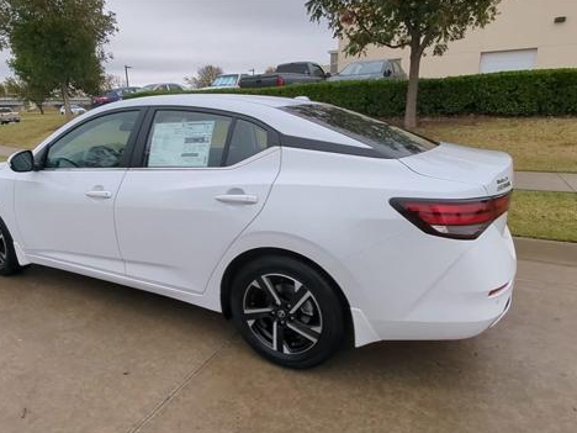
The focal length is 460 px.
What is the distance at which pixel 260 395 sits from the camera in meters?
2.50

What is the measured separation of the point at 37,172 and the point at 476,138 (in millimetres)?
8588

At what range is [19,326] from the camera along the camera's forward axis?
3207 mm

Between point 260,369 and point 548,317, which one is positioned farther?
point 548,317

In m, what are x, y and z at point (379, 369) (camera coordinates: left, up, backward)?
(-0.54, -0.91, -2.75)

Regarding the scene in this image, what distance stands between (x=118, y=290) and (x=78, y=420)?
64.1 inches

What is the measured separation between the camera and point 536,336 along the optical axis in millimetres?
3115

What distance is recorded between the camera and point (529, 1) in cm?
1949

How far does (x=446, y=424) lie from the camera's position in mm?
2298

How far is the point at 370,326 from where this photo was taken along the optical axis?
2.44 metres

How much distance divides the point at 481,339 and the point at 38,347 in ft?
9.58

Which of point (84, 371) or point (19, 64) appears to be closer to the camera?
point (84, 371)

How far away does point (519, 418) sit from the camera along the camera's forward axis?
2.34 meters

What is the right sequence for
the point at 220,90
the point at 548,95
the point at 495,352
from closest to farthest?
1. the point at 495,352
2. the point at 548,95
3. the point at 220,90

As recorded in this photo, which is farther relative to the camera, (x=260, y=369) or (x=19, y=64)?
(x=19, y=64)

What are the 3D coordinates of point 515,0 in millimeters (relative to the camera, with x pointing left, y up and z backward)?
(-9476, 9025, -19650)

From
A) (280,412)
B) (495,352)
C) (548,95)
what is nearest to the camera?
(280,412)

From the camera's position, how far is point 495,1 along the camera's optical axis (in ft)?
30.0

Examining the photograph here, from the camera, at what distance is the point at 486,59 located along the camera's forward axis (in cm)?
2075

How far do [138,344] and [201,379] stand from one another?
2.01 feet

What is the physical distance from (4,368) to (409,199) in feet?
8.48

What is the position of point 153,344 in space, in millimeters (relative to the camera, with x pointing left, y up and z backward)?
(903, -856, -2992)

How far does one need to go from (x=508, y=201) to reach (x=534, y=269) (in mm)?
1996
